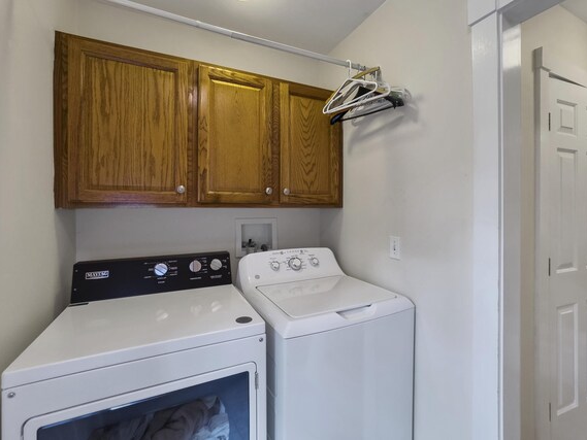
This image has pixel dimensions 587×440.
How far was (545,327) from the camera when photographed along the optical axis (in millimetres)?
1398

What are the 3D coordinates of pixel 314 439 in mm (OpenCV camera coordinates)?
(79, 832, 981)

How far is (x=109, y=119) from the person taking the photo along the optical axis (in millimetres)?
1169

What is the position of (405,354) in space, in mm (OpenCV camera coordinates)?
(529, 635, 1214)

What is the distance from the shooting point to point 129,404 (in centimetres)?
77

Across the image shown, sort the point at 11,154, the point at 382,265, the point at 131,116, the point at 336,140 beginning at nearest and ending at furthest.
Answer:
the point at 11,154 → the point at 131,116 → the point at 382,265 → the point at 336,140

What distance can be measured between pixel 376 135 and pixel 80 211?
168cm

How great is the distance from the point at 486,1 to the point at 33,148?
1733 mm

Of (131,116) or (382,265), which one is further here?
(382,265)

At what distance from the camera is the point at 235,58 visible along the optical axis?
1707mm

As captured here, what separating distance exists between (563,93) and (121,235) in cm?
263

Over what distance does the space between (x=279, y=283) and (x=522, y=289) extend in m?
1.28

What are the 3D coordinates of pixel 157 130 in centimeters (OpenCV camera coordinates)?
(-65, -43, 125)

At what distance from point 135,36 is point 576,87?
2.57 meters

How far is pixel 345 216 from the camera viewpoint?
175 cm

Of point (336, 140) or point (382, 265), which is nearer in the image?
point (382, 265)

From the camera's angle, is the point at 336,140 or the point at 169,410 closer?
the point at 169,410

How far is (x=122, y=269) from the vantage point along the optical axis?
4.20 feet

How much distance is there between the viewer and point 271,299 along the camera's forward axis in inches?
47.7

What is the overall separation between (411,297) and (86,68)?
181 cm

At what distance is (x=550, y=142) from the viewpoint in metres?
1.42

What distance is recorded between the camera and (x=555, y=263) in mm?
1455

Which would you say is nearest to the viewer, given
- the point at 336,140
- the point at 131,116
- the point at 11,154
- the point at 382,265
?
the point at 11,154
